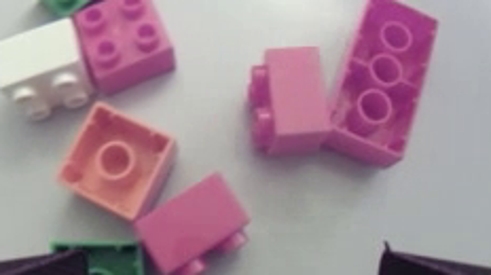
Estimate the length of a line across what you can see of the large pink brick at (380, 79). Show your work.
Actual size: about 3.0 cm
Edges: (345, 70), (419, 90)
Size in pixels = sqrt((419 - 345)^2 + (90 - 70)^2) = 77 px
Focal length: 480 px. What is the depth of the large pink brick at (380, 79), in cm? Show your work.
Distance from the camera = focal length * actual size / size in pixels = 480 * 3.0 / 77 = 18.7 cm
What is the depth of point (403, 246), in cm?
17.5
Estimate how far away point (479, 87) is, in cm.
19.6
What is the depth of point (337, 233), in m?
0.176
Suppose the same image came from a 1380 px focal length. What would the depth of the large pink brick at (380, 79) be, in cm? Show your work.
Distance from the camera = focal length * actual size / size in pixels = 1380 * 3.0 / 77 = 53.8 cm
